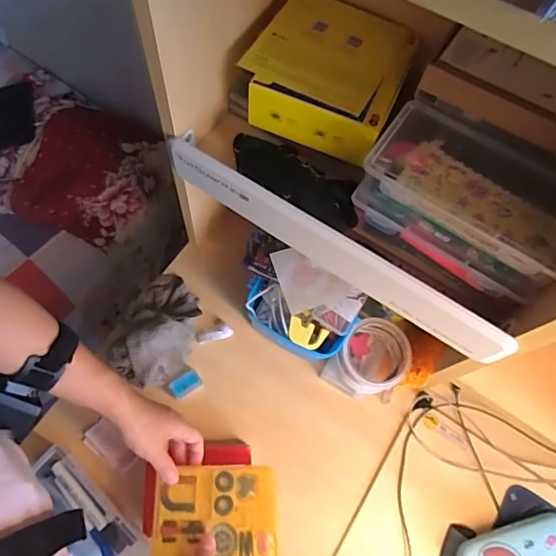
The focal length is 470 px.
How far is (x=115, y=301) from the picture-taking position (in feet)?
3.255

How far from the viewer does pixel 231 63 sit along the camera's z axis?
1.643 ft

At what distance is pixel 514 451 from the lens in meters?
0.692

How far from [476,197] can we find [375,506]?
42.7 centimetres

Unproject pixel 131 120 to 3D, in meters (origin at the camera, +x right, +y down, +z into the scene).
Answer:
(-0.324, -0.350, 1.000)

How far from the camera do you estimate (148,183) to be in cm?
94.3

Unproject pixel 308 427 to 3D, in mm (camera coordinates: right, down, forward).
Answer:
(41, 206, 686)

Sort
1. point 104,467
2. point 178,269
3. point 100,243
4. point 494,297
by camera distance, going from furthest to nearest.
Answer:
1. point 100,243
2. point 178,269
3. point 104,467
4. point 494,297

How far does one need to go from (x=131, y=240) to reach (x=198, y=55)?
55.1 cm

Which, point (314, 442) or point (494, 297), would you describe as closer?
point (494, 297)

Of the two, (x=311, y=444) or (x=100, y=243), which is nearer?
(x=311, y=444)

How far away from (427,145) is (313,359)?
363 mm

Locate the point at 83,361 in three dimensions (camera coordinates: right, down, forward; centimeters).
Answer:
(-18.6, 7.9, 44.7)

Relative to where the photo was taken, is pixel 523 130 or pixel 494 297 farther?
pixel 494 297

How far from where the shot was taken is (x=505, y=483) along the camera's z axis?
66.0cm

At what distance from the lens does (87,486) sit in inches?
23.75

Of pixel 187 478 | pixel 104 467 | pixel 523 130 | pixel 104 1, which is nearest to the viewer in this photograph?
pixel 523 130

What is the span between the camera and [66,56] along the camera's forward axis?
1.505m

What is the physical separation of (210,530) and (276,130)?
44.6 cm

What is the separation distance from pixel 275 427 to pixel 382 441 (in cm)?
14.7

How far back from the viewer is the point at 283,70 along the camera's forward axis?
465mm

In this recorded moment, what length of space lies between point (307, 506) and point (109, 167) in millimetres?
718

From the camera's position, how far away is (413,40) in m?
0.477
